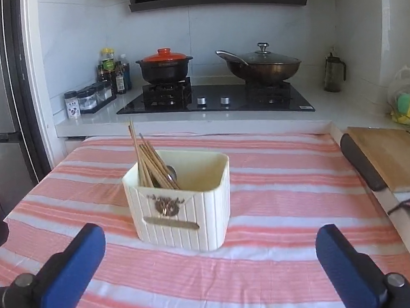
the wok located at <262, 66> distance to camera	912 mm.
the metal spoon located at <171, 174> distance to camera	480 mm.
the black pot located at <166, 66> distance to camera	1011 mm.
